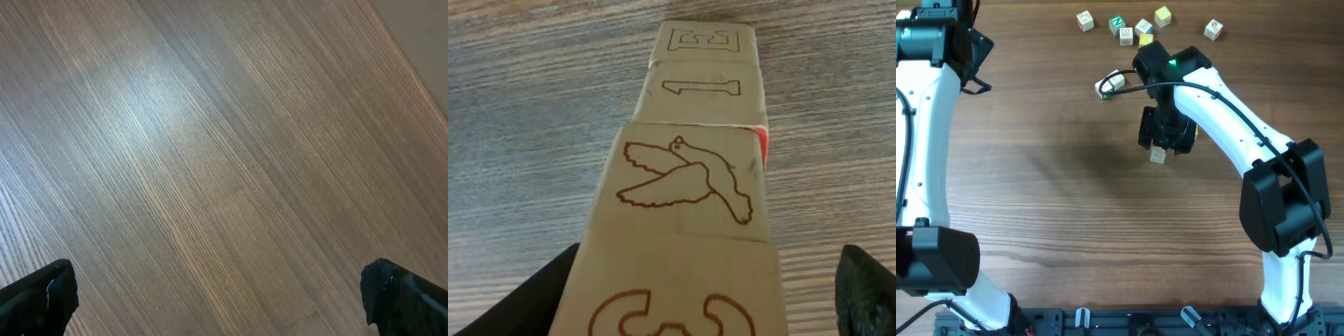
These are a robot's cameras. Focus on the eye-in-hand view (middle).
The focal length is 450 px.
Query: How big is the sideways gap from the hand to the top cube at x=681, y=317, and which way? Answer in m.
Result: 0.004 m left
